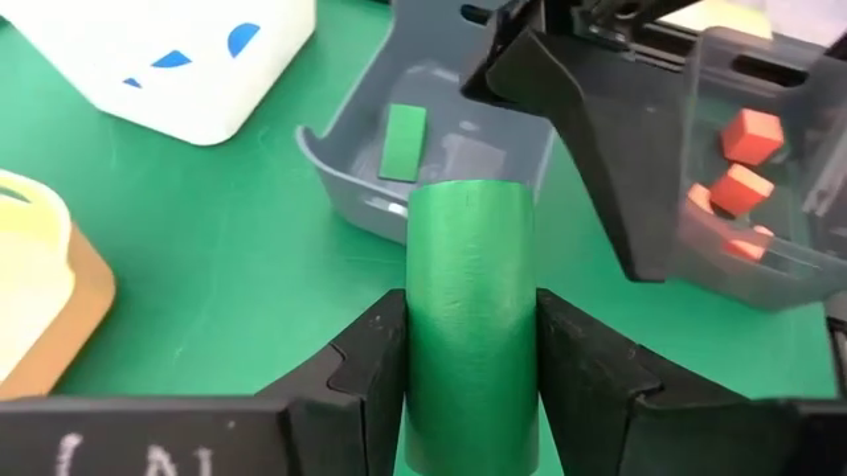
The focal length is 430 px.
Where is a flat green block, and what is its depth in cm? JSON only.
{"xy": [404, 142], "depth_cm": 32.7}
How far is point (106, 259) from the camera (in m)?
0.28
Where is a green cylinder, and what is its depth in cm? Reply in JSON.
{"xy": [470, 304], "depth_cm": 8.7}
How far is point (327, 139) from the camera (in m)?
0.28
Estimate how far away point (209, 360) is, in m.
0.26
